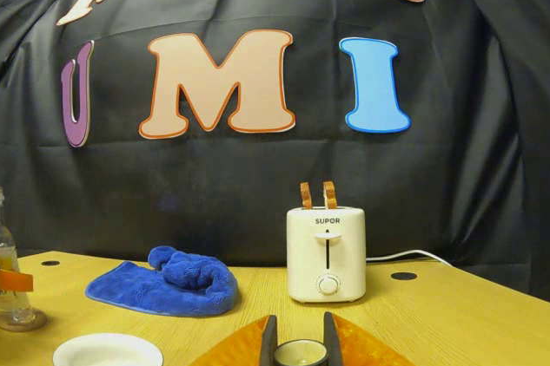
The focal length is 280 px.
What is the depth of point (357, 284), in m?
0.453
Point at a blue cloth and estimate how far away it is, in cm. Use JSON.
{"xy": [188, 284], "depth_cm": 46.4}
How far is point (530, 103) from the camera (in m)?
0.499
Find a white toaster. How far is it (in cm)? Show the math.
Location: (324, 229)
Edges: (287, 254), (365, 254)
Size in pixels = 365 - 287 = 78 px
Physical size ~ 13.4 cm
Depth = focal length * physical size / size in pixels = 280 * 13.4 / 78 = 48.1 cm
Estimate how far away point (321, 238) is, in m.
0.453
